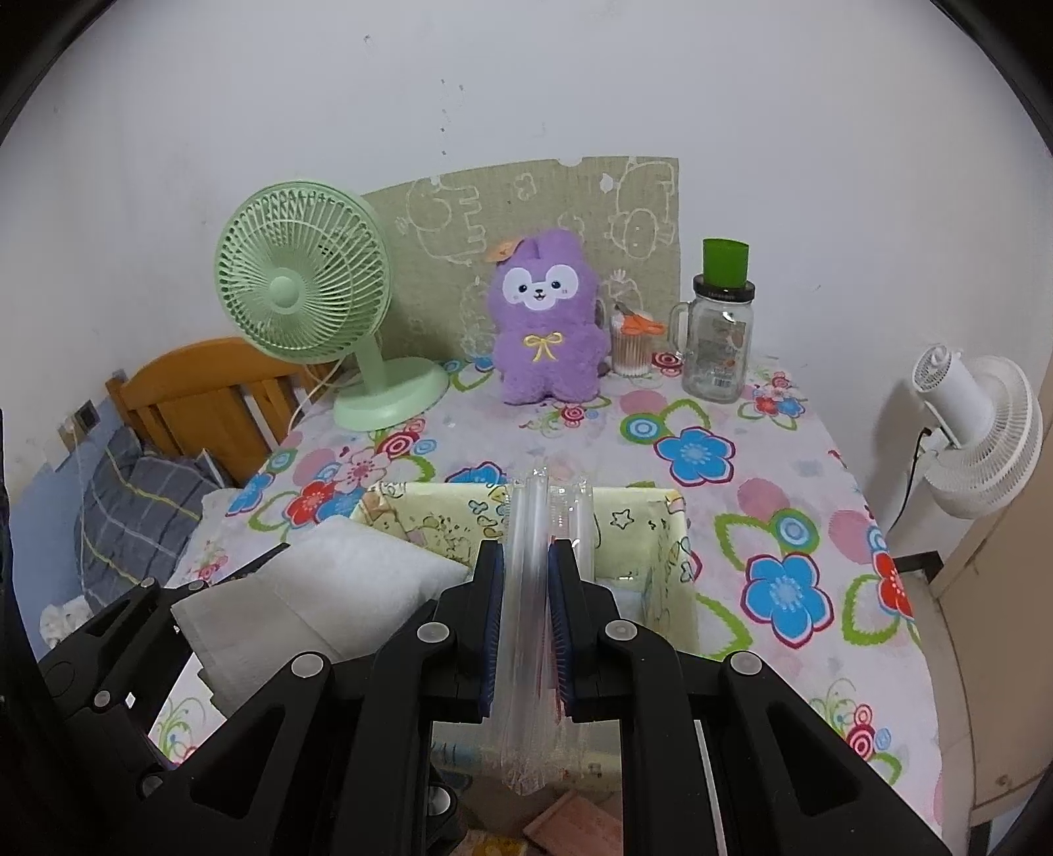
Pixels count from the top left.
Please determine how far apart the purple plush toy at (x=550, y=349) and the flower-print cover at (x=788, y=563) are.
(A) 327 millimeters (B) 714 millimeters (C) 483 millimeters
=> (A) 327 millimeters
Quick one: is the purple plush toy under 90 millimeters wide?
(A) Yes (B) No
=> (B) No
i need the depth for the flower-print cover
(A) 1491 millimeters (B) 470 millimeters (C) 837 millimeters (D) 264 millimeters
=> (D) 264 millimeters
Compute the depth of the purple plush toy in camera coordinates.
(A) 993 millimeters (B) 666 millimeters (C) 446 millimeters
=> (C) 446 millimeters
